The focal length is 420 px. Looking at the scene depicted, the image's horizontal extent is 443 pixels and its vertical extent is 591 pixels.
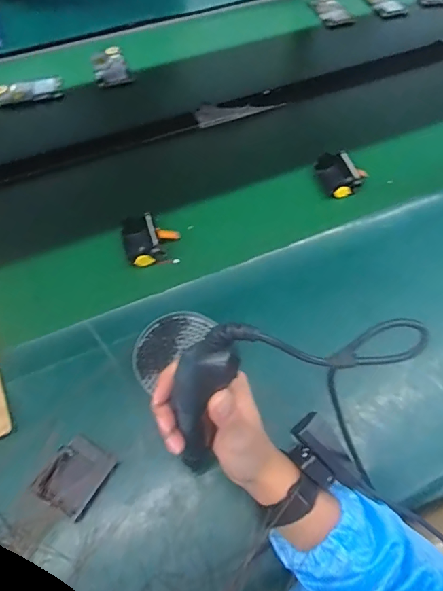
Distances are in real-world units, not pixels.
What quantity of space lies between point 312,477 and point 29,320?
0.397 metres

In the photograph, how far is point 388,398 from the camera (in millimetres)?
508

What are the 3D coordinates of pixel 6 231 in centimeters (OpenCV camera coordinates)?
(-33.5, -9.9, 66.0)

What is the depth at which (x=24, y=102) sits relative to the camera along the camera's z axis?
2.568 feet

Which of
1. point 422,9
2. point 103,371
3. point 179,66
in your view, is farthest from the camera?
point 422,9

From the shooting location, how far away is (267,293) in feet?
1.813

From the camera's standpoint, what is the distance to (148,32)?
0.893 meters

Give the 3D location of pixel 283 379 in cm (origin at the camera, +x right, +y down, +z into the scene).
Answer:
(7.1, 9.5, 48.1)

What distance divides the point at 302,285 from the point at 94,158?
1.346 ft

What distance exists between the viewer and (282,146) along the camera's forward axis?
77.5 centimetres

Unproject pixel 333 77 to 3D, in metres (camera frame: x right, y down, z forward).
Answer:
(0.219, -0.427, 0.827)

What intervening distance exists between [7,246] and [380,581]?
0.635 m

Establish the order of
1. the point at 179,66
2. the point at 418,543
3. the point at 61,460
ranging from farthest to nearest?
the point at 179,66
the point at 61,460
the point at 418,543

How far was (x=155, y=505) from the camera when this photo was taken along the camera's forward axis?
45.1 centimetres

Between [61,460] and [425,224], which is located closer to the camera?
[61,460]

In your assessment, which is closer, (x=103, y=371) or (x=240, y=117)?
(x=103, y=371)

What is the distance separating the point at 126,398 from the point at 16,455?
128 mm

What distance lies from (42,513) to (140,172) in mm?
514

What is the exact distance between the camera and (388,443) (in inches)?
18.95

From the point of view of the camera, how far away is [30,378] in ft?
1.681

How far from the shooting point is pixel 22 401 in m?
0.495

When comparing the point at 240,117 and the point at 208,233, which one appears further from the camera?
the point at 240,117

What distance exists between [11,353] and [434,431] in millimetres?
519
